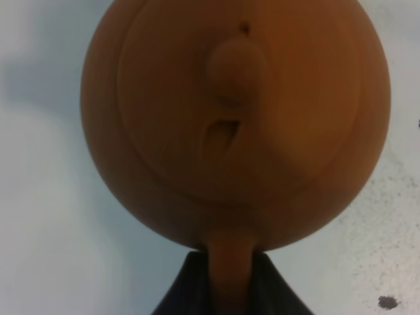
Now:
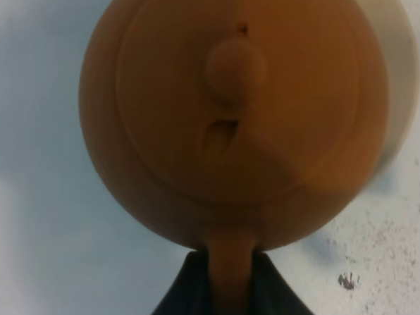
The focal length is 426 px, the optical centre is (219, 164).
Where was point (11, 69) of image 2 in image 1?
[59, 77]
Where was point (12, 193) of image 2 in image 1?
[72, 167]
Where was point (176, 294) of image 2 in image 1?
on the gripper
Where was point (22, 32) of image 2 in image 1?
[63, 49]
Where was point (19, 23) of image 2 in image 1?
[60, 42]
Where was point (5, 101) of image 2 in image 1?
[58, 101]
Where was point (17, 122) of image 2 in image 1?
[68, 115]
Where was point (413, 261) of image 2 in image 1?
[372, 181]
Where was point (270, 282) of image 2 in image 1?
on the gripper
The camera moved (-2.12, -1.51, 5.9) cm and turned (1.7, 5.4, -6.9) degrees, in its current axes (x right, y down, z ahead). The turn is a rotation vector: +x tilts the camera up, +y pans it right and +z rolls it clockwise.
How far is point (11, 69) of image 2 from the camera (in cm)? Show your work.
In image 1: (59, 77)
Lens distortion: small
Corrected for the turn = (59, 77) rotated by (-1.7, -5.4, 6.9) degrees = (24, 65)
Shift in x = 24 − 11 = 13 px
Pixels from centre = 24 − 219 = -195 px
Depth = (focal length × move right − pixels from centre × move ahead) / shift = (426 × (-2.12) − (-195) × 5.9) / 13 = (-903.12 − (-1150.5)) / 13 = 247.38 / 13 = 19.0 cm
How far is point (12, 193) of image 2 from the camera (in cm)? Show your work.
In image 1: (72, 167)
Lens distortion: small
Corrected for the turn = (72, 167) rotated by (-1.7, -5.4, 6.9) degrees = (25, 159)
Shift in y = 159 − 193 = -34 px
Pixels from centre = 159 − 164 = -5 px
Depth = (focal length × move down − pixels from centre × move ahead) / shift = (426 × (-1.51) − (-5) × 5.9) / (-34) = (-643.26 − (-29.5)) / (-34) = -613.76 / (-34) = 18.1 cm
